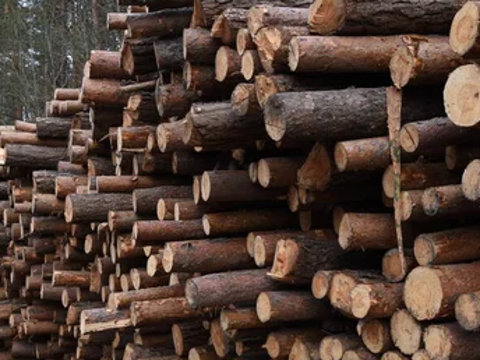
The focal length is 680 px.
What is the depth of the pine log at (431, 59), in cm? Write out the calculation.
Endpoints: (389, 70), (462, 59)
Real size: about 36.0 cm
Size in pixels = sqrt((462 - 389)^2 + (70 - 59)^2) = 74 px
Depth = focal length * real size / size in pixels = 680 * 36.0 / 74 = 330.8 cm
